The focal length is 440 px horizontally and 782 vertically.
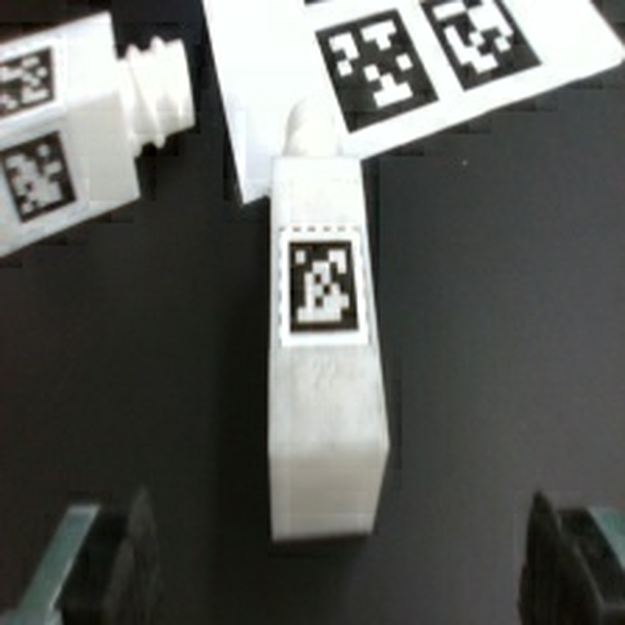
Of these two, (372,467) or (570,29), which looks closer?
(372,467)

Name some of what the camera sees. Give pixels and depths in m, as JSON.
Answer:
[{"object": "loose tagged leg", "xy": [327, 339], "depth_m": 0.123}, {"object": "marker board", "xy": [419, 57], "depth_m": 0.226}]

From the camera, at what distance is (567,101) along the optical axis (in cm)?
21.7

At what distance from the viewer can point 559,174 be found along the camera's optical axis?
0.648 feet

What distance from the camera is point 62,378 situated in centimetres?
14.9

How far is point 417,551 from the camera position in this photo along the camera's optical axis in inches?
5.22

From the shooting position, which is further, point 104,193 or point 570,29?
point 570,29

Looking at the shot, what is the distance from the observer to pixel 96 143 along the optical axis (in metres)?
0.164

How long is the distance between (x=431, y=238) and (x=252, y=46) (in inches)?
4.24

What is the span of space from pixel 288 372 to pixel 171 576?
4.9 cm

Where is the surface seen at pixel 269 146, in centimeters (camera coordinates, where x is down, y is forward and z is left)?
(-4.1, 19.7, 2.1)

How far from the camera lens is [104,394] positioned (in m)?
0.147

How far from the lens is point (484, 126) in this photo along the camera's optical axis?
8.18 inches

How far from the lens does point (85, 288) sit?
0.163m

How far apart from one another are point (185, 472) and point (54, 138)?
0.274 ft

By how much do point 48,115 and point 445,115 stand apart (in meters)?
0.164

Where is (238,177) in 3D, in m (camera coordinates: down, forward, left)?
(-0.031, 0.189, 0.034)

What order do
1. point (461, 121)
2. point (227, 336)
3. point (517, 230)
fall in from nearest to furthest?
point (227, 336), point (517, 230), point (461, 121)
